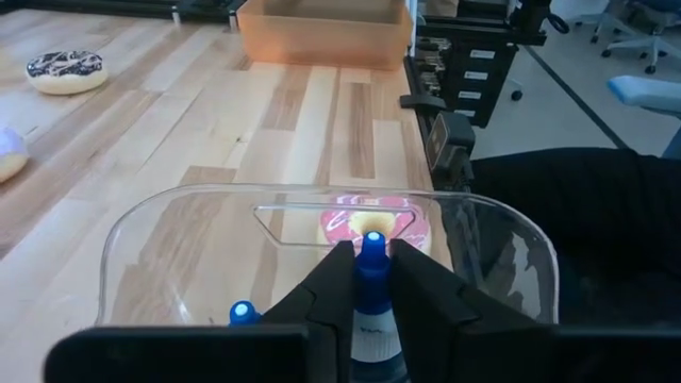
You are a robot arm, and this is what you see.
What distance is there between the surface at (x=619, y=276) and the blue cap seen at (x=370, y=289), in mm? 620 mm.
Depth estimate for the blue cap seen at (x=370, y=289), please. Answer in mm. 100 mm.
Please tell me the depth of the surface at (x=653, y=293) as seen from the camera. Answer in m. 0.498 m.
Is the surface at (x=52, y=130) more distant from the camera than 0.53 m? No.
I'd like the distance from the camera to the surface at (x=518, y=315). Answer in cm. 6.1 cm.
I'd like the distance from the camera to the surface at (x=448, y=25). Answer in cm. 65.6 cm.
